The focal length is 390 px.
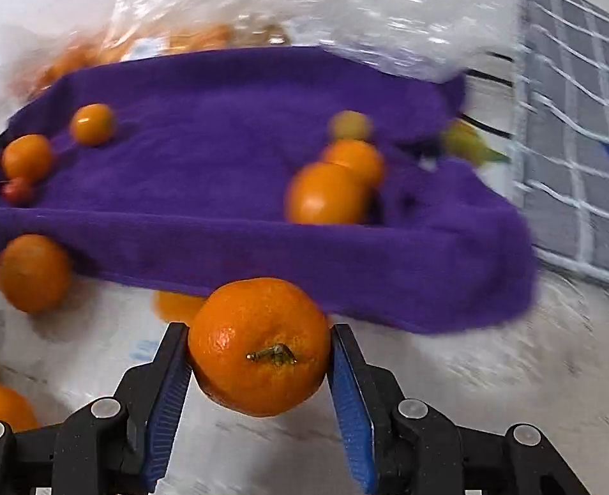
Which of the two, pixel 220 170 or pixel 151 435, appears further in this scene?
pixel 220 170

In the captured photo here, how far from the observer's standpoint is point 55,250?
167mm

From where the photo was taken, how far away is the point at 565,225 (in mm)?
162

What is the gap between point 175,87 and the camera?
1.014ft

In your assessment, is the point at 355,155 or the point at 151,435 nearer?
the point at 151,435

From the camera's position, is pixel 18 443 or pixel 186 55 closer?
pixel 18 443

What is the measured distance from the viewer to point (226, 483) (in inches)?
4.67

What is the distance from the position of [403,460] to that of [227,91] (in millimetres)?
302

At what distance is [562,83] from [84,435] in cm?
32.0

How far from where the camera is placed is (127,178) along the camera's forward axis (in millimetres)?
235

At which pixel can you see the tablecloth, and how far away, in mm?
(571, 406), 124 mm

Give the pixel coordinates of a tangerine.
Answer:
[258,349]

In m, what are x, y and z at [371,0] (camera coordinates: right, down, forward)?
(0.062, -0.208, 0.284)

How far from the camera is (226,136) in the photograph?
0.258 metres

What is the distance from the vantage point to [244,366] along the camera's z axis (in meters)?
0.100

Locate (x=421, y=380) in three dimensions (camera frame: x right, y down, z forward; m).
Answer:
(0.046, 0.052, 0.143)

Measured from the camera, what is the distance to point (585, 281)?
16.0 cm

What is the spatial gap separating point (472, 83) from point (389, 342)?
256 millimetres

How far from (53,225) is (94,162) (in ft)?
0.341
